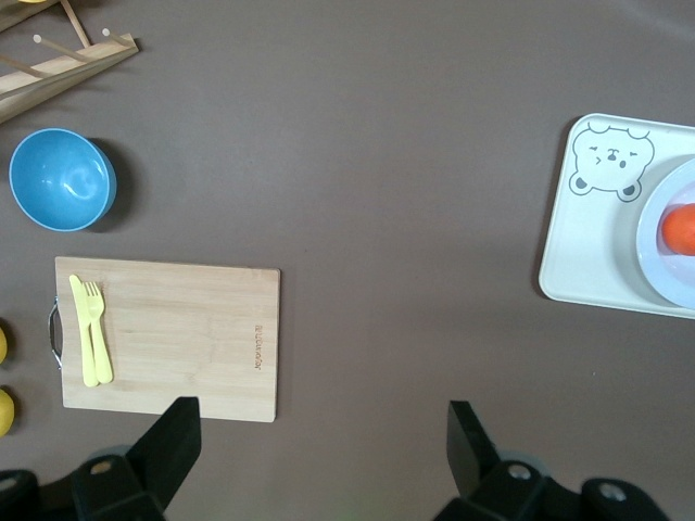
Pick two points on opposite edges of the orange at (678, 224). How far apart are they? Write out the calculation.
Actual size ≈ 6.1 cm
Opposite edges: (678, 207), (678, 252)
Size in pixels = 252 − 207 = 45 px
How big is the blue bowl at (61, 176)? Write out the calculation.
Actual size ≈ 13.1 cm
Opposite edges: (26, 214), (94, 146)
Size in pixels = √((94 − 26)² + (214 − 146)²) = 96 px
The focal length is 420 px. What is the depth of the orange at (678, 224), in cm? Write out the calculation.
Depth = focal length × actual size ÷ size in pixels = 420 × 6.1 ÷ 45 = 56.9 cm
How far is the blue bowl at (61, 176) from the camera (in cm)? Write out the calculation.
Depth = focal length × actual size ÷ size in pixels = 420 × 13.1 ÷ 96 = 57.3 cm
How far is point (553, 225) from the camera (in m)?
0.60
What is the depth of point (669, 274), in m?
0.61
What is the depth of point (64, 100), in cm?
59.0
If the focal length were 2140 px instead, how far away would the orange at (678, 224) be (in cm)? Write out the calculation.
Depth = focal length × actual size ÷ size in pixels = 2140 × 6.1 ÷ 45 = 290.1 cm
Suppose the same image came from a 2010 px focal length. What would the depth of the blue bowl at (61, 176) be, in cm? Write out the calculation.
Depth = focal length × actual size ÷ size in pixels = 2010 × 13.1 ÷ 96 = 274.3 cm
